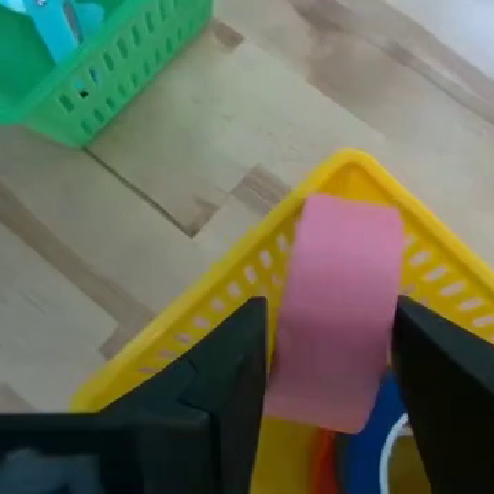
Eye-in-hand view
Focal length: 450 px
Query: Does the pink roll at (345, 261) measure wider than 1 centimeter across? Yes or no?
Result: Yes.
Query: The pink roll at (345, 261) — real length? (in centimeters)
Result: Best guess, 5.3 centimeters.
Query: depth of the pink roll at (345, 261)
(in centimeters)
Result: I'd estimate 9.5 centimeters.
